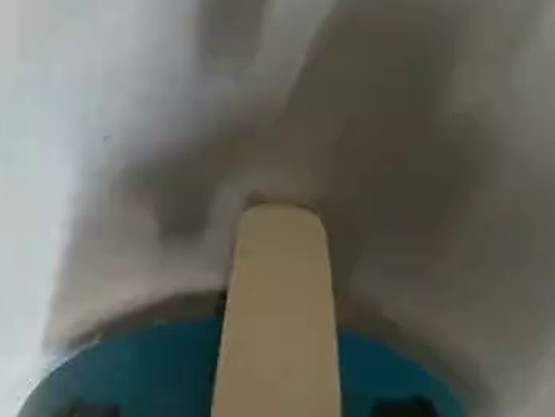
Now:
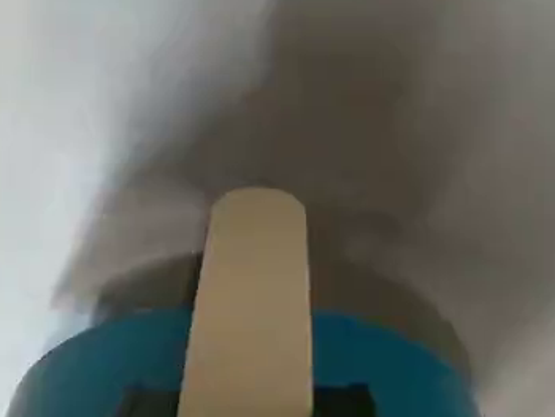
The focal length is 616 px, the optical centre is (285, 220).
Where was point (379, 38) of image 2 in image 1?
[329, 185]
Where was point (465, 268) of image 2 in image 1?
[434, 362]
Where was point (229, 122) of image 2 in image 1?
[200, 257]
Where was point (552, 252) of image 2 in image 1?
[515, 346]
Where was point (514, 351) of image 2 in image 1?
out of view
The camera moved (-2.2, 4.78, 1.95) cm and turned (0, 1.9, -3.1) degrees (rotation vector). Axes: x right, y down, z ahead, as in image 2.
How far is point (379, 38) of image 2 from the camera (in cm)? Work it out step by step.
Same point in image 1: (329, 185)
Lens distortion: small
With the camera's turn undone = (329, 185) rotated by (0, -1.9, 3.1) degrees = (310, 187)
Disparity in y = 187 - 38 = 149 px
Pixels from centre = 187 - 220 = -33 px
Depth = (focal length · move down - pixels from centre · move ahead) / disparity = (616 · 4.78 - (-33) · 1.95) / 149 = (2944.48 - (-64.35)) / 149 = 3008.83 / 149 = 20.2 cm
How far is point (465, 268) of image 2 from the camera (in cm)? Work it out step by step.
Same point in image 1: (434, 362)
Lens distortion: small
With the camera's turn undone = (434, 362) rotated by (0, -1.9, 3.1) degrees = (405, 368)
Disparity in y = 368 - 268 = 100 px
Pixels from centre = 368 - 220 = 148 px
Depth = (focal length · move down - pixels from centre · move ahead) / disparity = (616 · 4.78 - 148 · 1.95) / 100 = (2944.48 - 288.6) / 100 = 2655.88 / 100 = 26.6 cm
